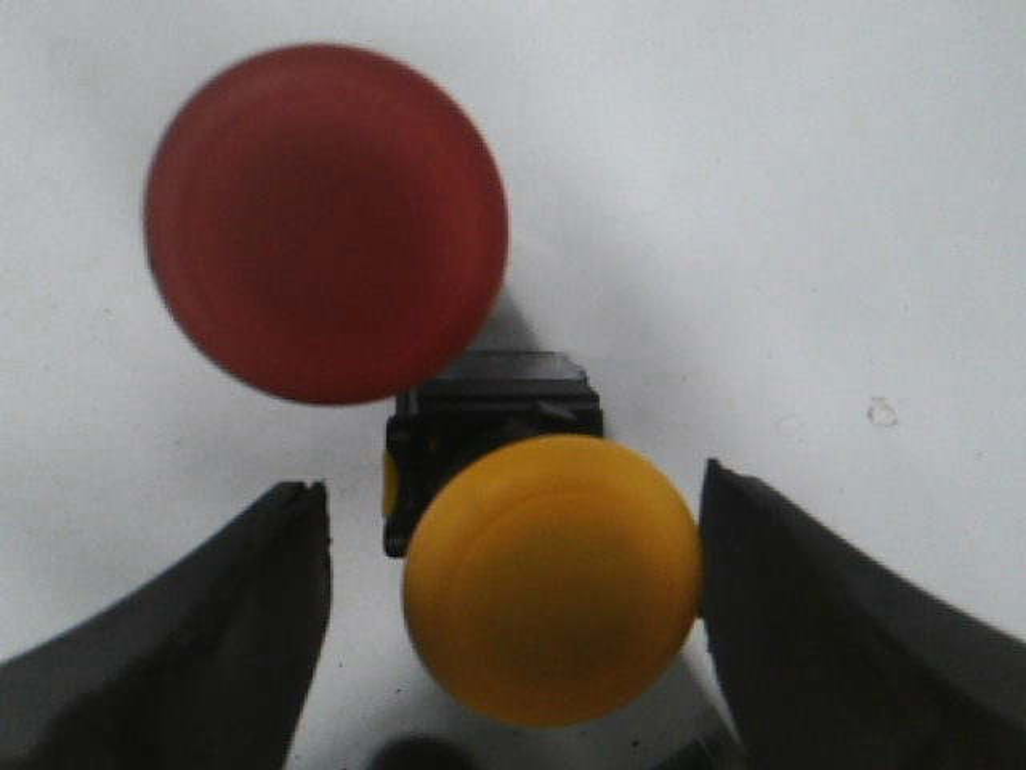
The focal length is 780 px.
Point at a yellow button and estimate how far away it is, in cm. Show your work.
Pixel: (553, 586)
Opposite edges: (404, 581), (699, 581)
Apparent size = 699 - 404 = 295 px
Actual size ~ 3.7 cm
Depth = focal length * actual size / apparent size = 780 * 3.7 / 295 = 9.8 cm
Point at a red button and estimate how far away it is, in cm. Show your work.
Pixel: (326, 204)
Opposite edges: (146, 224), (505, 224)
Apparent size = 505 - 146 = 359 px
Actual size ~ 3.7 cm
Depth = focal length * actual size / apparent size = 780 * 3.7 / 359 = 8.0 cm
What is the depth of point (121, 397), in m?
0.15
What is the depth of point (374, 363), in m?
0.09
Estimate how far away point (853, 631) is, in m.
0.08
